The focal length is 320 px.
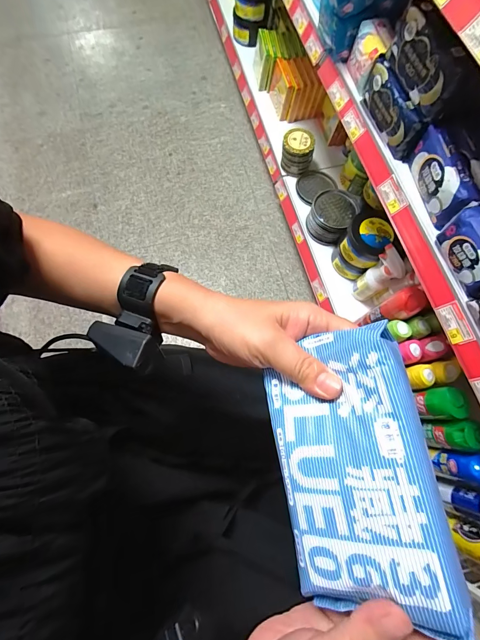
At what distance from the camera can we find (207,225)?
45.34 inches

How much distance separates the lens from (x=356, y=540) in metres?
0.189

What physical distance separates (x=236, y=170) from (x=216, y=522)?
1.173 m

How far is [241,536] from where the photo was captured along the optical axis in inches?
16.87

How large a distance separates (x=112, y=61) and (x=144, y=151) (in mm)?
458

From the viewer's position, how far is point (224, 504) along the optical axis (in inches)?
17.28

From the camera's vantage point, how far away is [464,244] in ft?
1.723

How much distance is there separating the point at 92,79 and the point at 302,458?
170.2cm

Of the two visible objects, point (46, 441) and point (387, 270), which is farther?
point (387, 270)

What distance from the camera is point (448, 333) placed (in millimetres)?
575

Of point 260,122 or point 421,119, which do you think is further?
point 260,122

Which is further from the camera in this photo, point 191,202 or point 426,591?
point 191,202

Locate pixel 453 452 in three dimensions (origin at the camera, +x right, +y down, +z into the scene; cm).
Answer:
(44.7, 27.6, 68.4)

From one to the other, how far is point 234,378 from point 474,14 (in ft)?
1.914

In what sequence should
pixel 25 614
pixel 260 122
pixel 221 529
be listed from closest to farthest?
pixel 25 614, pixel 221 529, pixel 260 122

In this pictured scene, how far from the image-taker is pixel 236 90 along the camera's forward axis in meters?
1.351

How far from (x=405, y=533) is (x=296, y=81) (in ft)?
4.226

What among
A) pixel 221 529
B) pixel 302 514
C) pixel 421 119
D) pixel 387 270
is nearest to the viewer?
pixel 302 514

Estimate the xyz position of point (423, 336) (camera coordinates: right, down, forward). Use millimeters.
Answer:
(415, 36, 728)

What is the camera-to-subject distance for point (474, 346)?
0.549m

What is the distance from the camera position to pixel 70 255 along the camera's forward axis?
28.0 centimetres

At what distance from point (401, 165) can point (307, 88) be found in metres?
0.651

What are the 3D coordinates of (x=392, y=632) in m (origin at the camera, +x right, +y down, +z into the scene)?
(0.077, 0.158, 0.169)
